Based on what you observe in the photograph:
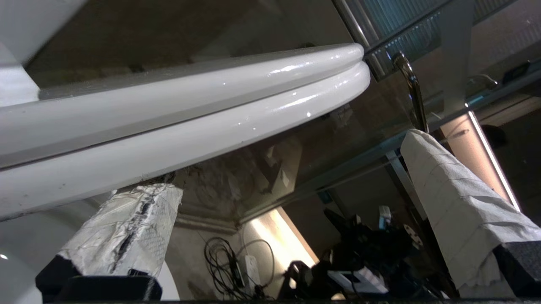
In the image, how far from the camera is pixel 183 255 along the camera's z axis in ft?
3.335

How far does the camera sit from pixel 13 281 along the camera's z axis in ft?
1.036

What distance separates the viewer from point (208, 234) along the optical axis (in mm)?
1157

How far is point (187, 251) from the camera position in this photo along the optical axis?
3.397 ft

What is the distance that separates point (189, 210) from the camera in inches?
44.96
